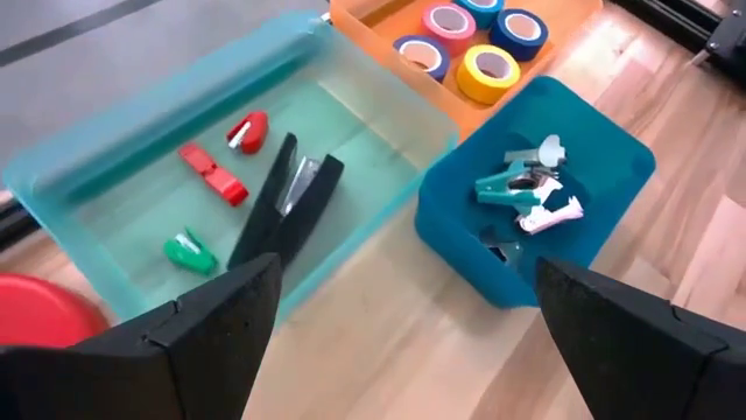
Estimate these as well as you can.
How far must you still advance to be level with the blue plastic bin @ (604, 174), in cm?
25.1 cm
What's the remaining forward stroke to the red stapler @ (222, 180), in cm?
19.7 cm
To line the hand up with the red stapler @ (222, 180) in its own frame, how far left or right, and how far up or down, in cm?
Left 13.4 cm, then down 2.3 cm
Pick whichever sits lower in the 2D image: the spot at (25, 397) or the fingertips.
The spot at (25, 397)
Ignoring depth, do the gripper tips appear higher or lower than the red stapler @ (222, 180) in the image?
Lower
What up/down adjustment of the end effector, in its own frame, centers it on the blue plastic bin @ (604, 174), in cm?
Down 3.1 cm
